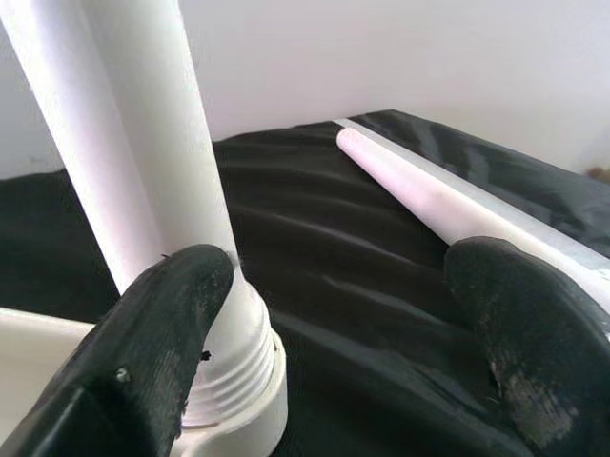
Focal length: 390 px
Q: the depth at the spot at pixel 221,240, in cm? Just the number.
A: 11.3
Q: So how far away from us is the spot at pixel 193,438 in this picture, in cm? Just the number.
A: 11.8
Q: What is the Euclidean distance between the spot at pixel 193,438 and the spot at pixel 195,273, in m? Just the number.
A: 0.066
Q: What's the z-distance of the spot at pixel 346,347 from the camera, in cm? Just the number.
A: 20.3
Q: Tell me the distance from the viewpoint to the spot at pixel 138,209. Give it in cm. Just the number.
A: 10.0
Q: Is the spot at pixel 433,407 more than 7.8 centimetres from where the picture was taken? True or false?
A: True
